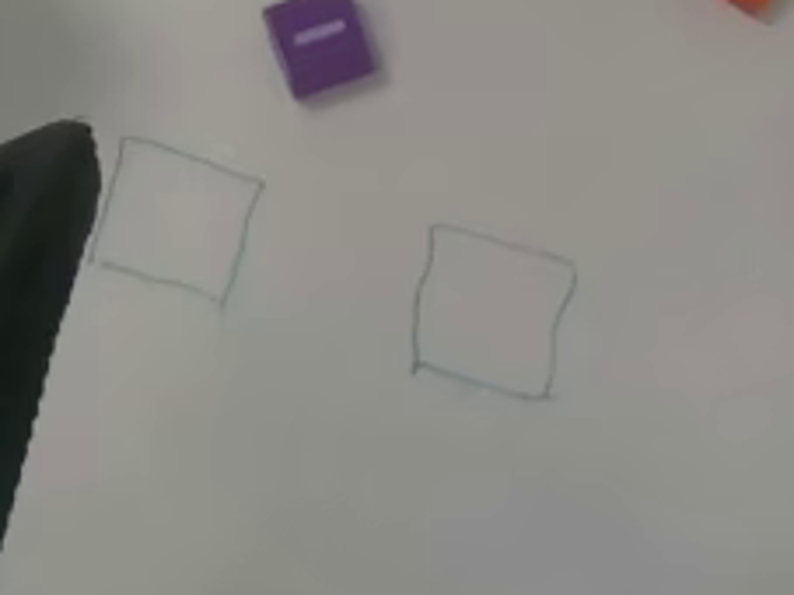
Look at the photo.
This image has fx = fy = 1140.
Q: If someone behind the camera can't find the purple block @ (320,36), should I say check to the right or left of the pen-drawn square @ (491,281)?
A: Left
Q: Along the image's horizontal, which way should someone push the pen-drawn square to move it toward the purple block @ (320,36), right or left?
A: Left
